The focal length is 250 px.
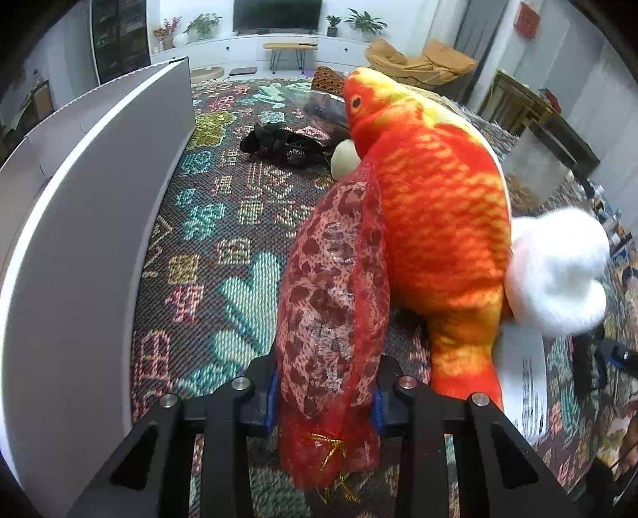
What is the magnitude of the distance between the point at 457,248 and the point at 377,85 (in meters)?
0.11

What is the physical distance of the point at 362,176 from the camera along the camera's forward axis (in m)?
0.10

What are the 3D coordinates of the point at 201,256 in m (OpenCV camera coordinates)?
(-0.087, -0.012, 0.159)

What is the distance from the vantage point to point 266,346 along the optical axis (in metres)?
0.14

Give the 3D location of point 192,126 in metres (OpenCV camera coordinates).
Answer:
(-0.159, -0.179, 0.229)

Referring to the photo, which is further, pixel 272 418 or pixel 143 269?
pixel 143 269

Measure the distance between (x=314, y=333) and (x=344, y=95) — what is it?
0.15 m

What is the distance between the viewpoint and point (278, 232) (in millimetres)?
179

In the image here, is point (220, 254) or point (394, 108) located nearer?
point (394, 108)

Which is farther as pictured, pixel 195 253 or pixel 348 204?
pixel 195 253

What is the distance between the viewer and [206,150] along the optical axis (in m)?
0.22

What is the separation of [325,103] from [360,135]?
7.1cm

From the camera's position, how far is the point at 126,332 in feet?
0.38

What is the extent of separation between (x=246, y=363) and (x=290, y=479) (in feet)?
0.24

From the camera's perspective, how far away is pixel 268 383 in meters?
0.08

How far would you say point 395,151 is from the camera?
0.368ft

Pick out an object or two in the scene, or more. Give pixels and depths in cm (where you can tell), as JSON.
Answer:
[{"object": "patterned counter", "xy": [223, 223], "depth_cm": 17.5}, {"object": "orange fish plush", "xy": [434, 223], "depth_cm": 10.7}, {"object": "red mesh pouch", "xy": [333, 314]}, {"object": "white box", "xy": [79, 223]}]

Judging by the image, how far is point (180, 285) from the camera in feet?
0.48
